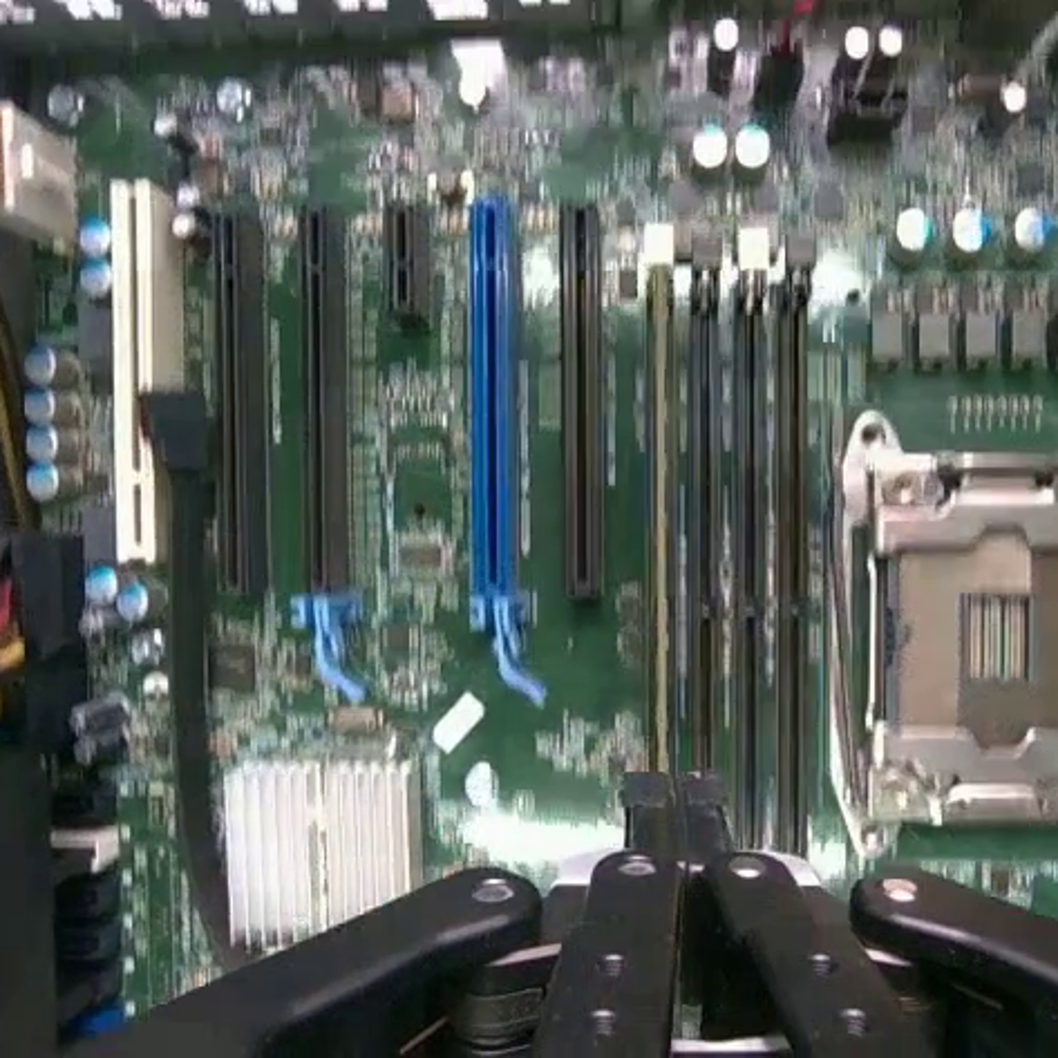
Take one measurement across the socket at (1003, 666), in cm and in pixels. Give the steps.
True span ≈ 8.5 cm
Edges: (999, 452), (1007, 821)
Apparent span = √((1007 - 999)² + (821 - 452)²) = 369 px
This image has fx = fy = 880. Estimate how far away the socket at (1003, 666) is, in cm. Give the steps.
Depth = focal length × true span / apparent span = 880 × 8.5 / 369 = 20.3 cm
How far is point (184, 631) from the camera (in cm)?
20.5
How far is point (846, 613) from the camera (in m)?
0.205
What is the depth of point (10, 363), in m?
0.206
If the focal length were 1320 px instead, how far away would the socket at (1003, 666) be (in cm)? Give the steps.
Depth = focal length × true span / apparent span = 1320 × 8.5 / 369 = 30.4 cm
